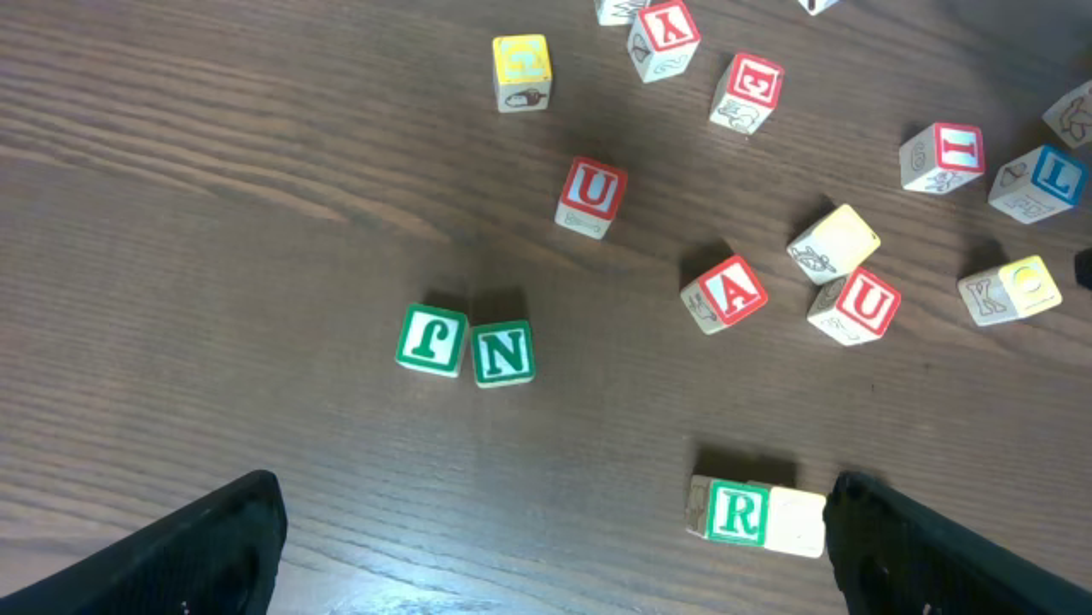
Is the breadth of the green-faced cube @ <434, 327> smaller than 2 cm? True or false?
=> False
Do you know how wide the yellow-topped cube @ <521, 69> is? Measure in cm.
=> 3.1 cm wide.
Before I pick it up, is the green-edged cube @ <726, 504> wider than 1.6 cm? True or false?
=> True
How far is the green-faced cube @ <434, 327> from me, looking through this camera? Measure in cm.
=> Depth: 27.4 cm.
